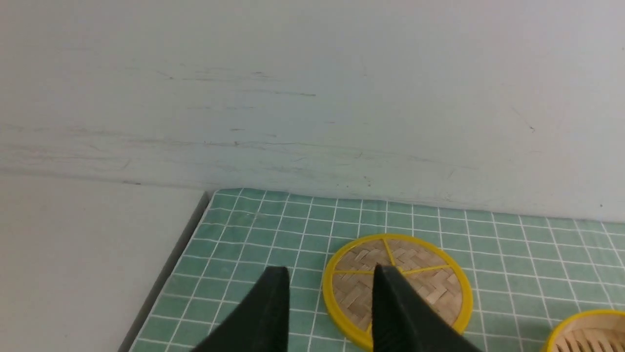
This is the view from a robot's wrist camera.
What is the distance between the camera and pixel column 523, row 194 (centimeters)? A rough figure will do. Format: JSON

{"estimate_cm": 82}

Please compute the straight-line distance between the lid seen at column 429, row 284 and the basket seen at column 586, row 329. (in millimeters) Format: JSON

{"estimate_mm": 216}

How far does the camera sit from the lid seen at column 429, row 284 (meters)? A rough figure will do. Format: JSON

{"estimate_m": 0.67}

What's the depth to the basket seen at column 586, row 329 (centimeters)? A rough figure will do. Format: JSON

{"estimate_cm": 61}

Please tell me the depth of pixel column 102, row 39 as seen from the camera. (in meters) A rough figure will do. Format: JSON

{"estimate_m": 0.71}

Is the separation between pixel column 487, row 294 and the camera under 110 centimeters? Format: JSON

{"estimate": true}

